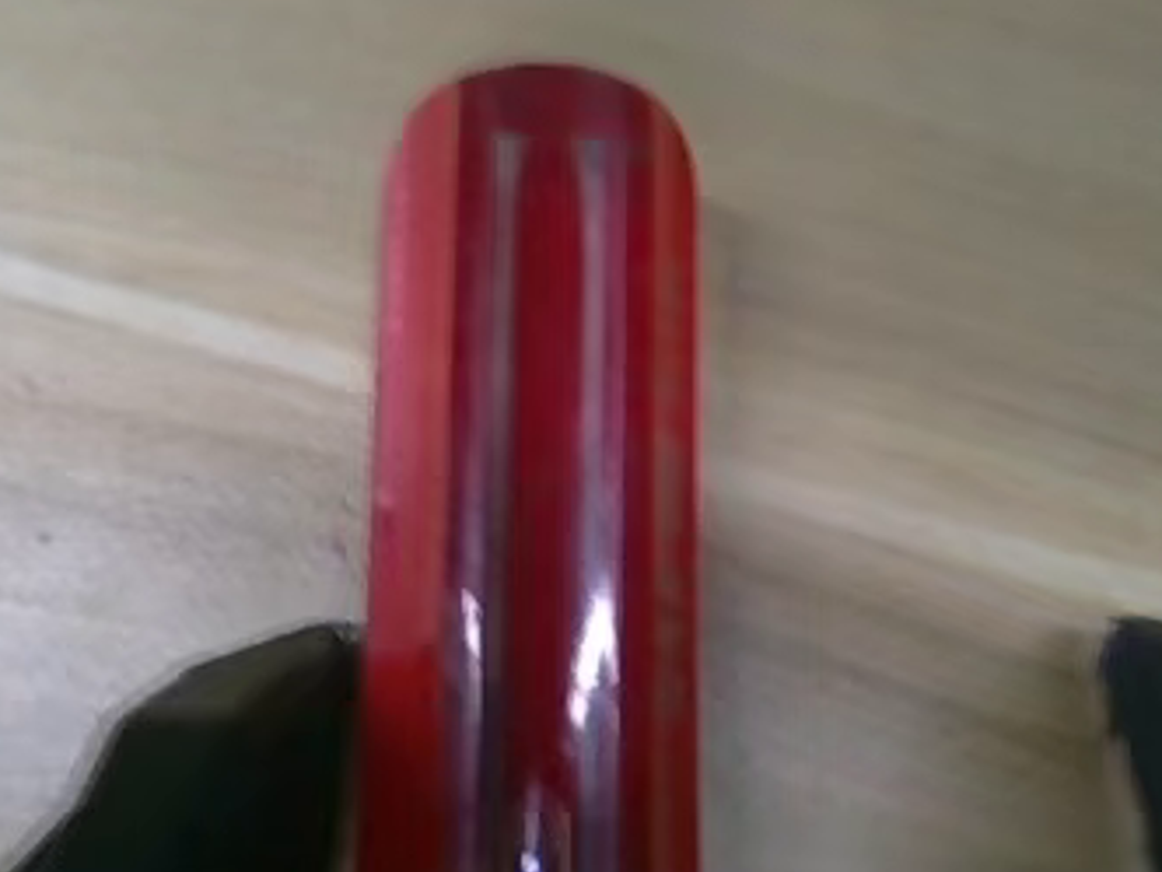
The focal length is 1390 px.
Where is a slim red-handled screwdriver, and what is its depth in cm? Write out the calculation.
Location: (526, 712)
Edges: (362, 717), (698, 717)
Size in the image = 698 - 362 = 336 px
Physical size ~ 2.2 cm
Distance = focal length * physical size / size in the image = 1390 * 2.2 / 336 = 9.1 cm
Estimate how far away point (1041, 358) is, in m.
0.113
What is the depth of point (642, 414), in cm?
9.3
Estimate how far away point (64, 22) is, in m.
0.112
